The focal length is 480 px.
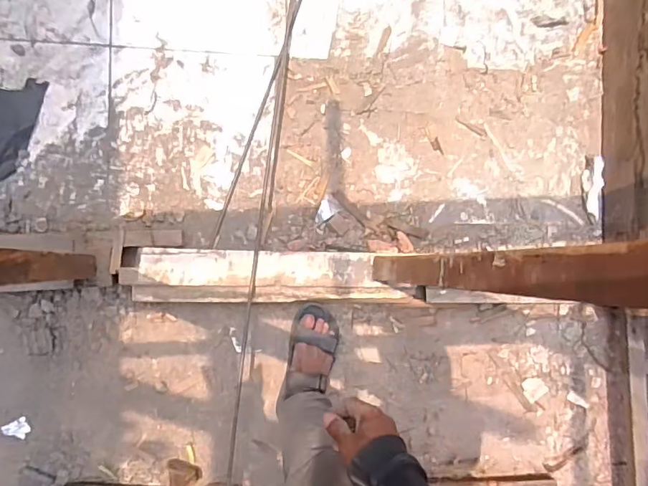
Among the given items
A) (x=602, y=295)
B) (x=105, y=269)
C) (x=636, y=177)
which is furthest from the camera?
(x=636, y=177)

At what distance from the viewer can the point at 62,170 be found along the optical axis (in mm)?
1058

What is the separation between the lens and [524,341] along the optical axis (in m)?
1.21

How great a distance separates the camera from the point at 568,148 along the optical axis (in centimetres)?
123.6

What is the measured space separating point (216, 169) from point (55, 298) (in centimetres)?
44.0

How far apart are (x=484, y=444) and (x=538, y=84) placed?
91.3 cm

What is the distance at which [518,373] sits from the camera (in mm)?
1211

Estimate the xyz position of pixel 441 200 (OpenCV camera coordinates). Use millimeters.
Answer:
(287, -105, 1186)

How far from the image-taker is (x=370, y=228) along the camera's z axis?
1149 mm

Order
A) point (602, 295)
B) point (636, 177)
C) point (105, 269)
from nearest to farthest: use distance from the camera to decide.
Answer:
1. point (602, 295)
2. point (105, 269)
3. point (636, 177)

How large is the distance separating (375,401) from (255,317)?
1.135 feet

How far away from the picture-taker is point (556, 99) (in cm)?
122.3

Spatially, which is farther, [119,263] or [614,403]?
[614,403]

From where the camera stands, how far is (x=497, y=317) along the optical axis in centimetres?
119.4

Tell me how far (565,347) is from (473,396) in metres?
0.27

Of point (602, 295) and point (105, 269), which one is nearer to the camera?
point (602, 295)

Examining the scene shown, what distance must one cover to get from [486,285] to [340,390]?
635 millimetres

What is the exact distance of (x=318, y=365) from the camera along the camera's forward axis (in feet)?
3.47

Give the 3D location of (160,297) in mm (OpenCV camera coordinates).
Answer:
(-348, 115, 1032)

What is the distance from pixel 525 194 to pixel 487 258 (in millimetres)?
704

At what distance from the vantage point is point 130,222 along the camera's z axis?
107.0 centimetres

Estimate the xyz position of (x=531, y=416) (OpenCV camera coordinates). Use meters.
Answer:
(0.518, 0.432, 1.207)

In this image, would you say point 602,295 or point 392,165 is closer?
point 602,295
